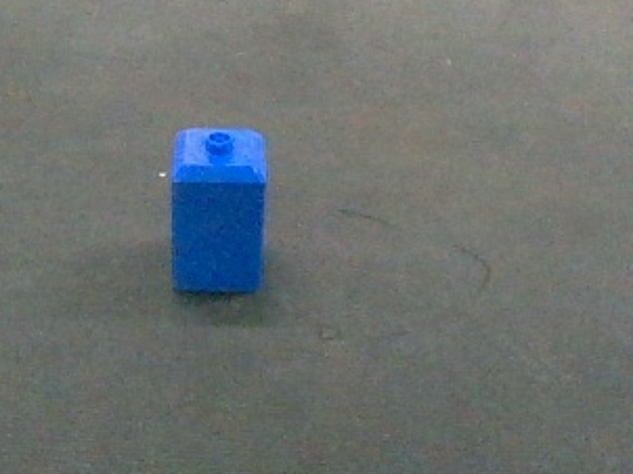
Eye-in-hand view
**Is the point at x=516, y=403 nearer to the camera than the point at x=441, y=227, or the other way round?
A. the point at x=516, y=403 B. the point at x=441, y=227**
A. the point at x=516, y=403

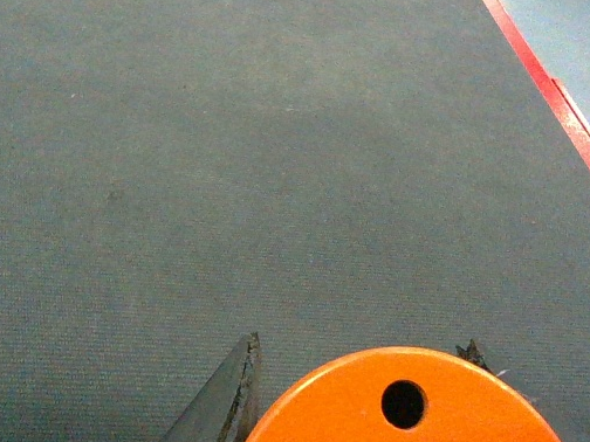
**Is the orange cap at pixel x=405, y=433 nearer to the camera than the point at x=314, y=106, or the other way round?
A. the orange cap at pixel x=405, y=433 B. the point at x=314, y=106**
A. the orange cap at pixel x=405, y=433

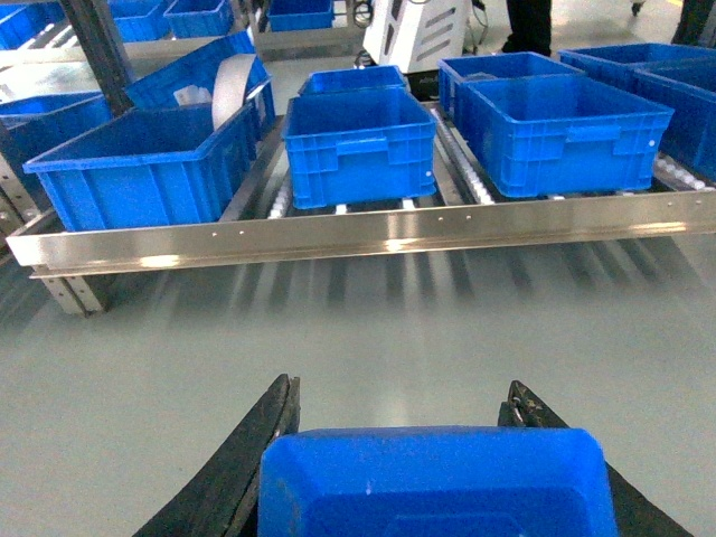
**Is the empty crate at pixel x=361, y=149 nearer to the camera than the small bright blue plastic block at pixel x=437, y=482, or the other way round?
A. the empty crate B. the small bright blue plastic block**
B. the small bright blue plastic block

